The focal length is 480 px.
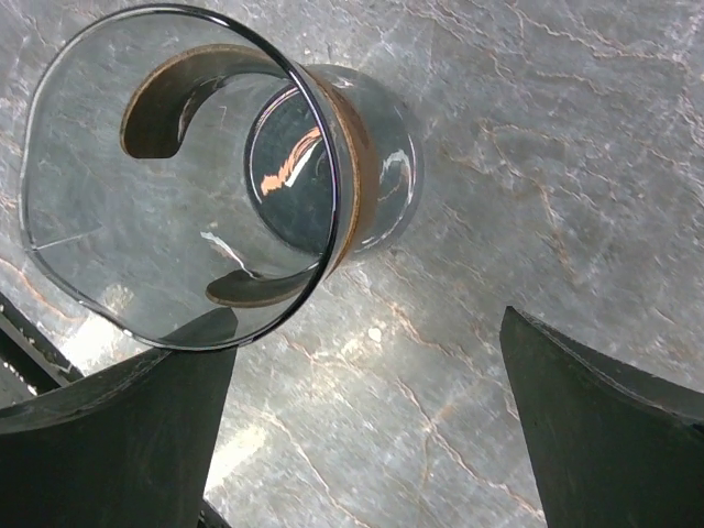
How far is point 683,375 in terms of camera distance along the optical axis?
21.1 cm

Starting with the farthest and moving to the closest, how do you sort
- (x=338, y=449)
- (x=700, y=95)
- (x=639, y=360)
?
(x=338, y=449) > (x=639, y=360) > (x=700, y=95)

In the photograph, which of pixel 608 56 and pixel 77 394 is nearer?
pixel 77 394

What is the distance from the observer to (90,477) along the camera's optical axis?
76mm

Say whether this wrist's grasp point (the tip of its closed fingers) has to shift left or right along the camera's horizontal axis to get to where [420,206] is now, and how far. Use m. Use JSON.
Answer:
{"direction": "right", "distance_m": 0.027}

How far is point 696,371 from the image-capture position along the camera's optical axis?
0.21 meters

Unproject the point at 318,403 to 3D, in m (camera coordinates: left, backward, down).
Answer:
(0.017, -0.252, 0.074)

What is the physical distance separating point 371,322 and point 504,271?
69 millimetres

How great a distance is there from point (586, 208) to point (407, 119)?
89 millimetres

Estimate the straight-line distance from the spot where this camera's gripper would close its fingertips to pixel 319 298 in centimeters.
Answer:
9.2

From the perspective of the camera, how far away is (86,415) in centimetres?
7.6

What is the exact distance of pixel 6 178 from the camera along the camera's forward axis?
0.856ft

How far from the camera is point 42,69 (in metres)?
0.24

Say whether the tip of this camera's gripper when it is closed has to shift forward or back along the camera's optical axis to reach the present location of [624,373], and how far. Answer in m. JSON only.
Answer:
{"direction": "back", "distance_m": 0.057}

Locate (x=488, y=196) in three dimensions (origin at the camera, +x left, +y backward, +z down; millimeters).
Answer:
(-62, -211, -31)

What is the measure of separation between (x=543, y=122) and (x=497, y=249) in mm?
58

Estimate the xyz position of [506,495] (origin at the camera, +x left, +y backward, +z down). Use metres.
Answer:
(-0.081, -0.242, 0.121)

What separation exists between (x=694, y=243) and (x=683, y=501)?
0.17m

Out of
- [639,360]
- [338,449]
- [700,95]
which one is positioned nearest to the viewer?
[700,95]

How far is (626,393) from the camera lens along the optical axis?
0.265ft

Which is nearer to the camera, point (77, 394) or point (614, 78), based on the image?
point (77, 394)

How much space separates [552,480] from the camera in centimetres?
10.8

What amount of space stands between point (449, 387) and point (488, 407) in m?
0.02

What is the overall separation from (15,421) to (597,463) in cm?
9.8

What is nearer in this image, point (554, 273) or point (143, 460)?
point (143, 460)

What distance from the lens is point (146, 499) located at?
93 millimetres

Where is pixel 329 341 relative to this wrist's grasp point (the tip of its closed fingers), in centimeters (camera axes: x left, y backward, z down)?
(1.6, -9.4, 2.2)
